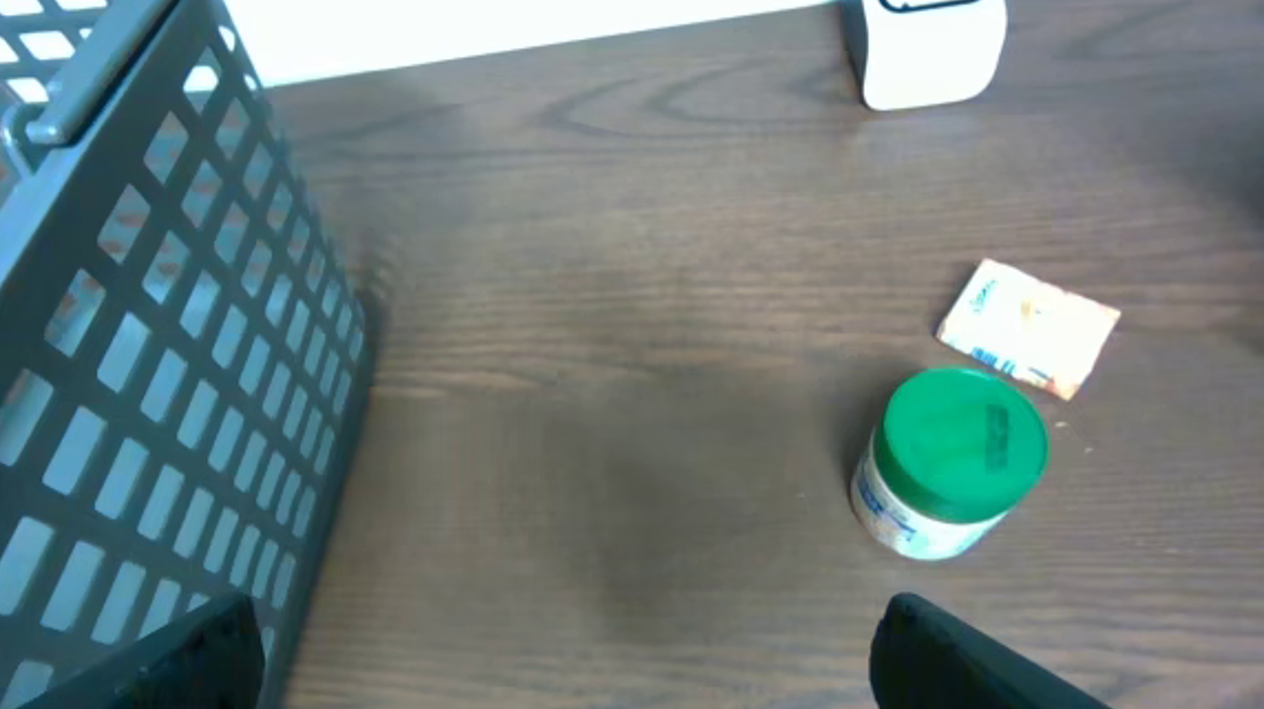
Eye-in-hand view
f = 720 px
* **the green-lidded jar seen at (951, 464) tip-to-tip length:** 3.8 inches
